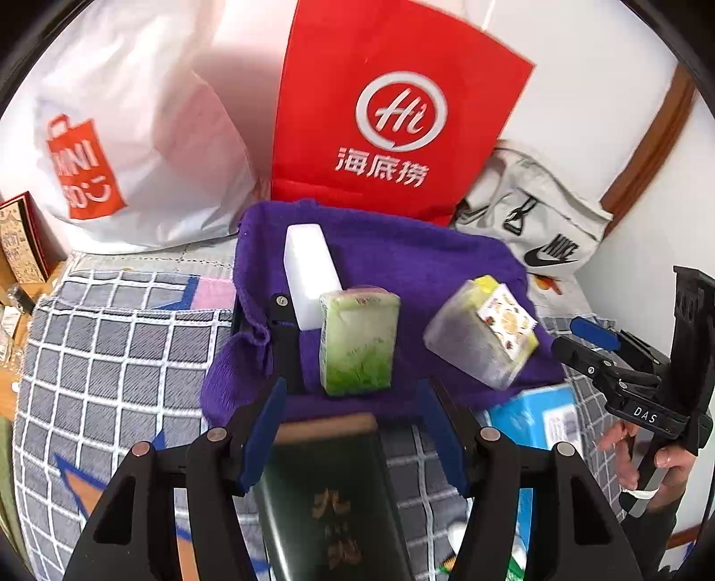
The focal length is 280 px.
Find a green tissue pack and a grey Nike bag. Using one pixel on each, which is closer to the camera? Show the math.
Green tissue pack: pixel (360, 344), depth: about 18.9 cm
Grey Nike bag: pixel (536, 219), depth: about 30.8 cm
Depths: 18.9 < 30.8
Answer: green tissue pack
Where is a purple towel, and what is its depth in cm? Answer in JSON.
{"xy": [402, 268], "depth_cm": 30.4}
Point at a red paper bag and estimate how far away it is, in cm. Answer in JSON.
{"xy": [393, 103], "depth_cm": 19.2}
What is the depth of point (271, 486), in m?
0.12
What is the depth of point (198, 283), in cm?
23.0
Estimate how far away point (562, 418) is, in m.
0.19
